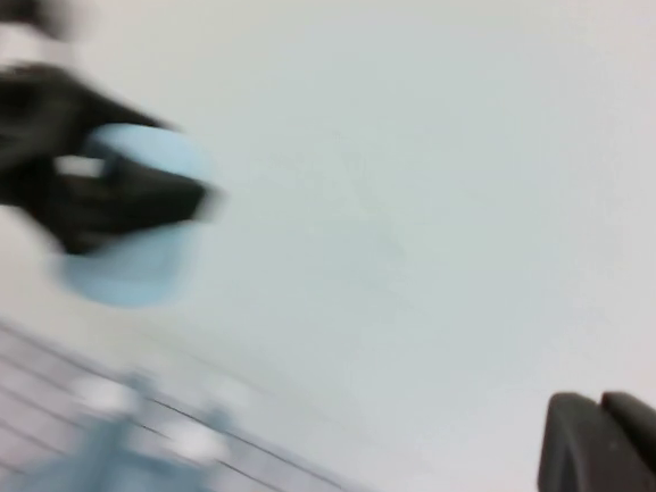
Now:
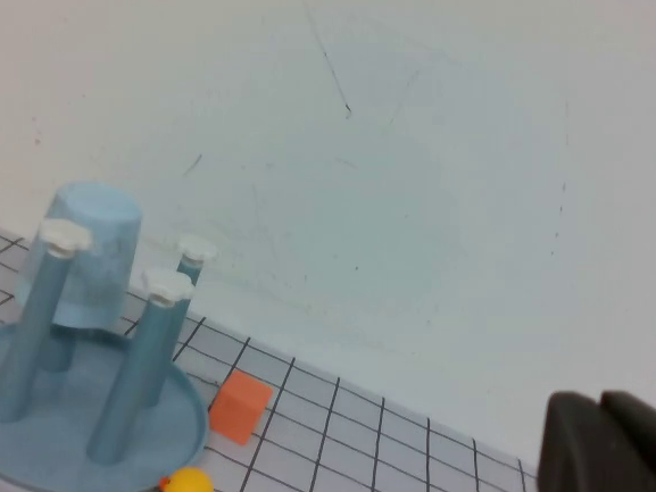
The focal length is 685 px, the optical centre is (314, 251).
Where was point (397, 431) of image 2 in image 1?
out of view
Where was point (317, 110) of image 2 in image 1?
[359, 251]
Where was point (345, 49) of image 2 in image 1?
[384, 197]
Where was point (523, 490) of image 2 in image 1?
out of view
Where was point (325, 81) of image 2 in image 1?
[366, 224]
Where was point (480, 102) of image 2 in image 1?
[517, 247]
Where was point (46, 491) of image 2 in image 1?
out of view
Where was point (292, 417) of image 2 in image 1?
out of view
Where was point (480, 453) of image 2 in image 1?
out of view
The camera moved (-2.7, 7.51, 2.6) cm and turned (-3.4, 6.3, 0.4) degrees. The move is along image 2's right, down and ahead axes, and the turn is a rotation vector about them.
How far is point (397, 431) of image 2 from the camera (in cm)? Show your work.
Same point in image 1: out of view, so can't triangulate
Depth: about 56.6 cm
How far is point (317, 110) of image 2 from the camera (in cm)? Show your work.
Same point in image 1: (359, 251)
Lens distortion: small
Without the rotation = (359, 251) rotated by (3.4, -6.3, -0.4) degrees = (283, 210)
Parallax in y = 210 - 110 = 100 px
Pixels from centre = 210 - 251 = -41 px
Depth = (focal length * move down - pixels from centre * move ahead) / parallax = (685 * 7.51 - (-41) * 2.6) / 100 = (5144.35 - (-106.6)) / 100 = 5250.95 / 100 = 52.5 cm
